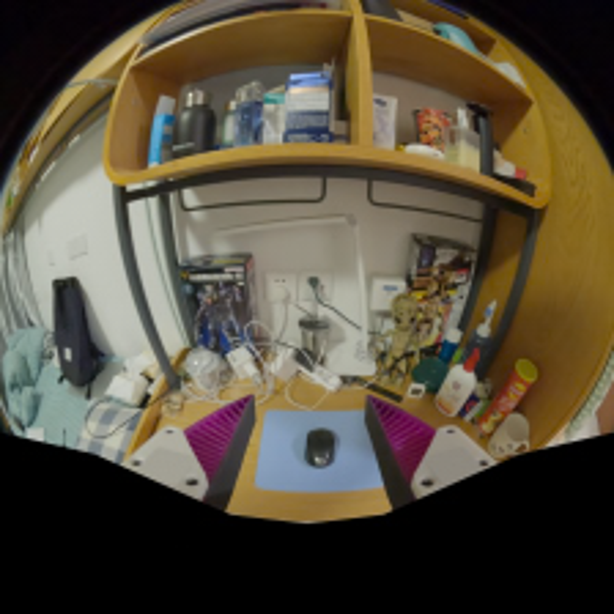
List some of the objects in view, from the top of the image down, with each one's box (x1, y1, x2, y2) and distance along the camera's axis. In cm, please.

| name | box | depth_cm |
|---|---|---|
| light blue bottle | [233, 82, 266, 148] | 28.4 |
| black bottle | [173, 90, 217, 159] | 25.6 |
| gold robot figurine | [378, 293, 419, 386] | 59.4 |
| white power strip | [299, 365, 343, 392] | 59.4 |
| blue mouse pad | [255, 411, 384, 493] | 41.4 |
| black computer mouse | [304, 428, 334, 469] | 40.6 |

